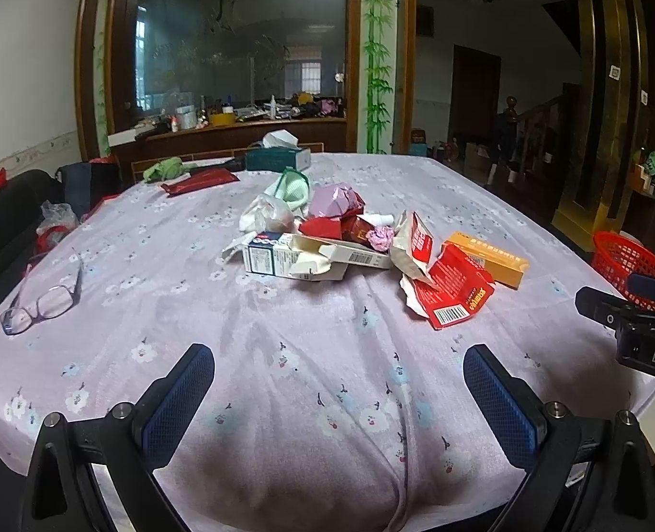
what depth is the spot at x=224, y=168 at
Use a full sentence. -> The z-distance from the camera to the spot at x=224, y=168 is 69.4cm.
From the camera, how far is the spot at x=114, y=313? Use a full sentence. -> The distance from the camera to the spot at x=114, y=313 is 24.8cm.
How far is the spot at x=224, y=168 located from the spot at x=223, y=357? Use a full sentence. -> In the real scene, the spot at x=224, y=168 and the spot at x=223, y=357 are separated by 60.7cm, point to point.
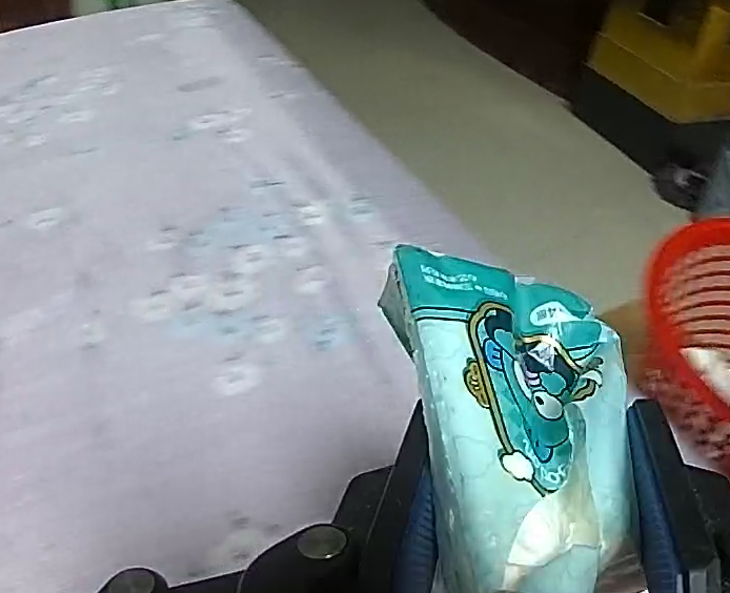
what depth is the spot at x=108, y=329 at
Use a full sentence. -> The z-distance from the camera to the spot at x=108, y=329 is 32.0cm.
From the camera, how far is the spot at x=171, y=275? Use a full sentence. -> The distance from the camera to the spot at x=171, y=275 is 35.2cm.
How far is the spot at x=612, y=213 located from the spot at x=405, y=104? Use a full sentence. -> In the real scene, the spot at x=612, y=213 and the spot at x=405, y=104 are separated by 85.3cm, point to point.
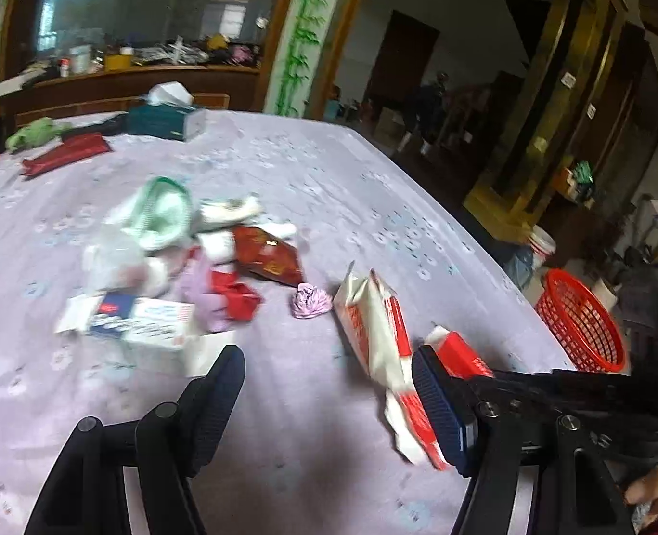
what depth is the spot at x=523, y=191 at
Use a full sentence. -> The z-distance from the camera to the spot at x=523, y=191 is 166.8cm.
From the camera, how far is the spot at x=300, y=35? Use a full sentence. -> The distance from the camera to the spot at x=300, y=35 is 94.8cm.
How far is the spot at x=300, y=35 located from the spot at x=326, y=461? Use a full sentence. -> In the real scene, the spot at x=300, y=35 and the spot at x=326, y=461 are separated by 134.3cm, point to point.
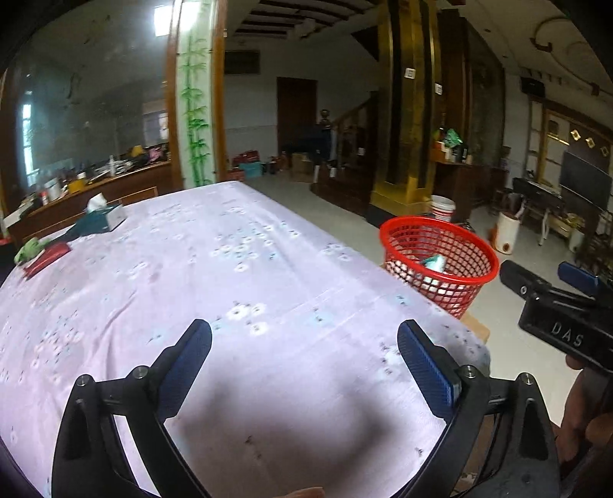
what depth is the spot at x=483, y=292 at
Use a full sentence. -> The z-distance from the camera to the spot at x=483, y=292 is 139.2cm.
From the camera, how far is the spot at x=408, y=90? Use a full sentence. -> The distance from the camera to the spot at x=408, y=90 is 143.8cm.
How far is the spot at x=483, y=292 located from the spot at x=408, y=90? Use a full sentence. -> In the real scene, the spot at x=483, y=292 and the spot at x=408, y=90 are separated by 169.8cm, point to point.
